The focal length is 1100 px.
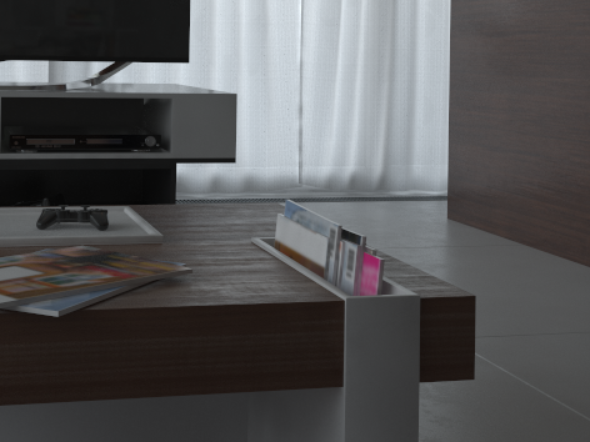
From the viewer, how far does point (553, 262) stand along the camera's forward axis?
351 cm

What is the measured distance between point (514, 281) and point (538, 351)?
0.74 metres

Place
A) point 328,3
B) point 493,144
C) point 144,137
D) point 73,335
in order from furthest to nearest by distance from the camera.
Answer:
point 328,3
point 493,144
point 144,137
point 73,335

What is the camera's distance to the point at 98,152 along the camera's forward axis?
3.11m

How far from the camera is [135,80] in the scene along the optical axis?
4.60 metres

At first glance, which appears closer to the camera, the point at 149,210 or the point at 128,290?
the point at 128,290

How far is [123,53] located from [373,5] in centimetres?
192

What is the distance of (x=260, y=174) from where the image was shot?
191 inches

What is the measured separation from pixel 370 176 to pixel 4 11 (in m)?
2.23

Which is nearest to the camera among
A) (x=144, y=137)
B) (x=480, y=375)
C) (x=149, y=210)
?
(x=149, y=210)

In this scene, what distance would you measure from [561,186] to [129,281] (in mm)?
2480

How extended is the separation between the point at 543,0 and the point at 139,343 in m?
2.69

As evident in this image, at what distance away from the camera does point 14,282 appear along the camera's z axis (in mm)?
1284

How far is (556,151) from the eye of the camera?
359 centimetres

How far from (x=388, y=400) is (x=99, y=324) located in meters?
0.35

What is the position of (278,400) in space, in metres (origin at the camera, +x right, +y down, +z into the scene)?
(-0.03, 0.24, 1.59)

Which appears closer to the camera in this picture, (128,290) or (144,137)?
(128,290)

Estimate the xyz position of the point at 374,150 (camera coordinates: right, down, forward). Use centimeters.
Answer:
(35, -32, 498)

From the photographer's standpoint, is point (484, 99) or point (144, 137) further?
point (484, 99)

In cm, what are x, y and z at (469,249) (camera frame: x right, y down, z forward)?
(56, 8, 370)

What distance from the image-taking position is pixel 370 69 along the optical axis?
195 inches

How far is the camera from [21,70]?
14.8ft

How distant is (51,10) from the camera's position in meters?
3.19
